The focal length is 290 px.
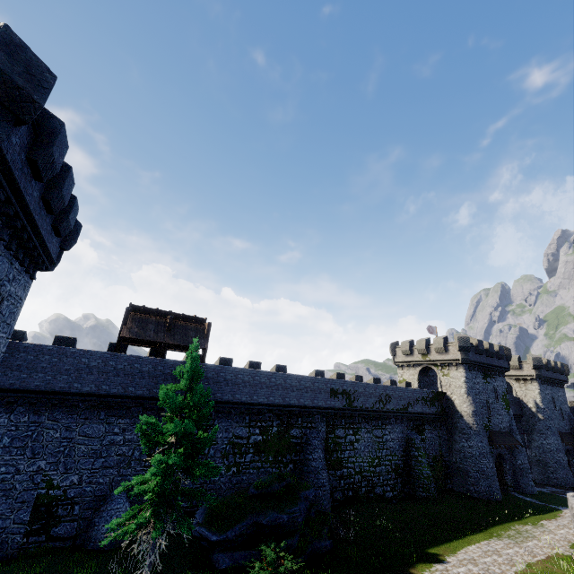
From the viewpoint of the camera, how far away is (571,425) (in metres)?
45.7

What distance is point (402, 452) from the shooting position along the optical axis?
30.3m

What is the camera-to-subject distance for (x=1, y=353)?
512 inches

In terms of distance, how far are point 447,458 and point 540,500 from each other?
936 cm

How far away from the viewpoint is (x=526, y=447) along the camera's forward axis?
41.9m

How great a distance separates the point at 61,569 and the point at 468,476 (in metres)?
35.7

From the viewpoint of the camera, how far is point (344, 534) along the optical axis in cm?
1902

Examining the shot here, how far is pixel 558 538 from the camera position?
2134cm

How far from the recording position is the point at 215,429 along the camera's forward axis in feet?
45.1

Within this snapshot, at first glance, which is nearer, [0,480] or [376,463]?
[0,480]

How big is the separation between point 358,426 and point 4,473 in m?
25.9

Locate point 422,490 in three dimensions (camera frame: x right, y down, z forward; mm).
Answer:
(13338, 19940, 28172)

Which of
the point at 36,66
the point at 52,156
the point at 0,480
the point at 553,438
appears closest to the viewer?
the point at 36,66

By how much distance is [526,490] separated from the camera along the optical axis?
3344 cm

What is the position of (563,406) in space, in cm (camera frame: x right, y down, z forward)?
(4465, 1932, 4631)

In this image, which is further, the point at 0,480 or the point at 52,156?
the point at 0,480

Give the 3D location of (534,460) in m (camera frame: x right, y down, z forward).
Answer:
(36.05, 25.23, 41.72)

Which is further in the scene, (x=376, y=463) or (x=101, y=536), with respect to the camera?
(x=376, y=463)

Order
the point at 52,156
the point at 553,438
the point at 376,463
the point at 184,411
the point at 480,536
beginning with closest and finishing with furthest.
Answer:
the point at 52,156 < the point at 184,411 < the point at 480,536 < the point at 376,463 < the point at 553,438

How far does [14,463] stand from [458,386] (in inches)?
1597

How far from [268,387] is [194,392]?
11.1 m

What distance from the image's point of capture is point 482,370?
36.4 m

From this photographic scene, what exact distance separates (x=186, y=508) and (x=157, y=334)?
1185 centimetres
